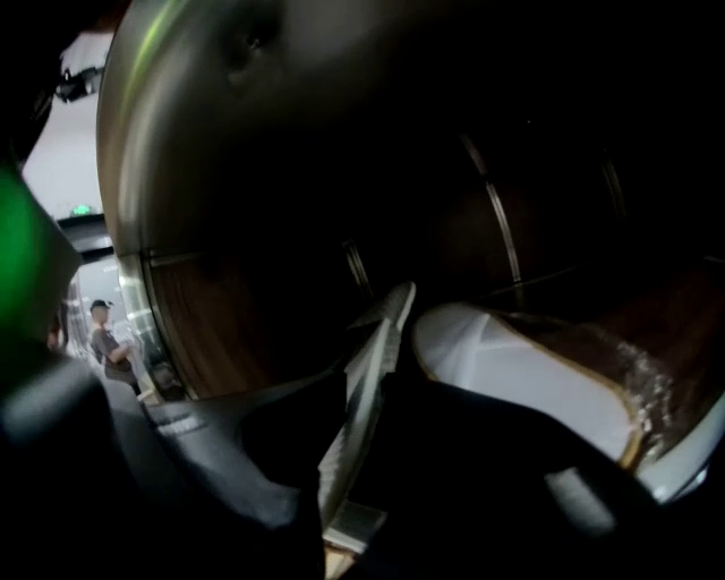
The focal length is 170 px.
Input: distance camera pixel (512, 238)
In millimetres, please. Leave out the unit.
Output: 293
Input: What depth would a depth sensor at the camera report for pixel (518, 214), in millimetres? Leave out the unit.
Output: 277
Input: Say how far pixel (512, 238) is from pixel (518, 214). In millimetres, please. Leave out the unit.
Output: 55
